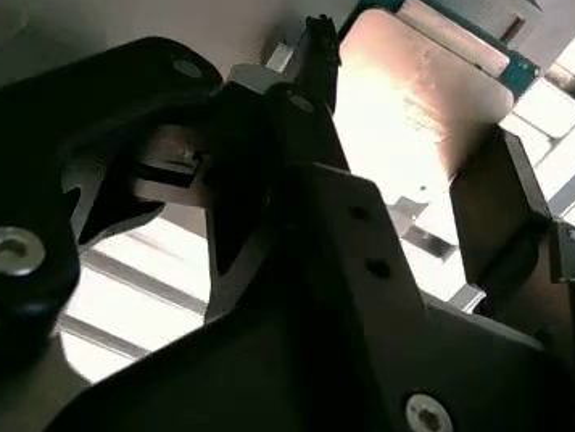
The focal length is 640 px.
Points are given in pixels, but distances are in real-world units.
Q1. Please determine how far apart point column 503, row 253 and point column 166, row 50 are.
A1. 7.8 cm

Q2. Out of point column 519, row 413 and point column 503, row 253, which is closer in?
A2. point column 519, row 413

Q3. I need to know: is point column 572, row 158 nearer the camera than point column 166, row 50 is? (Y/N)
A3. N

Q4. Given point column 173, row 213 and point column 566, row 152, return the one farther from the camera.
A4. point column 173, row 213

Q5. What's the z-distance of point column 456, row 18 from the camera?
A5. 13.9 cm

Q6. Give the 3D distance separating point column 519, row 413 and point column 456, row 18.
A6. 9.2 cm

